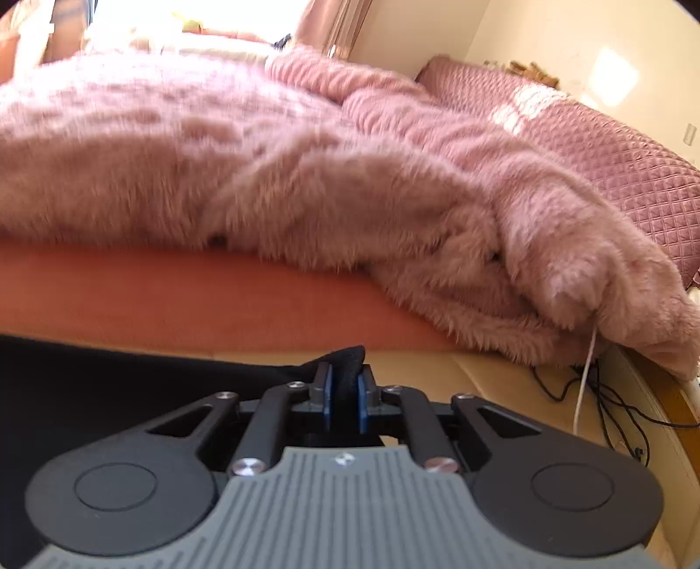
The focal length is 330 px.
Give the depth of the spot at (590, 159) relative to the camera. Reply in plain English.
I'd say 85.2 cm.

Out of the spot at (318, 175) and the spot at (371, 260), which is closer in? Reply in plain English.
Should be the spot at (318, 175).

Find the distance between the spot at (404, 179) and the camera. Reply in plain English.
I'd estimate 25.1 cm.

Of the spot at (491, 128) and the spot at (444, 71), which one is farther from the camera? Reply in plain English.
Probably the spot at (444, 71).

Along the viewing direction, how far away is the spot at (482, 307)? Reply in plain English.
That's 27.8 cm.

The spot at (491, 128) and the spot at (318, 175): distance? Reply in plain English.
I get 24.0 cm.

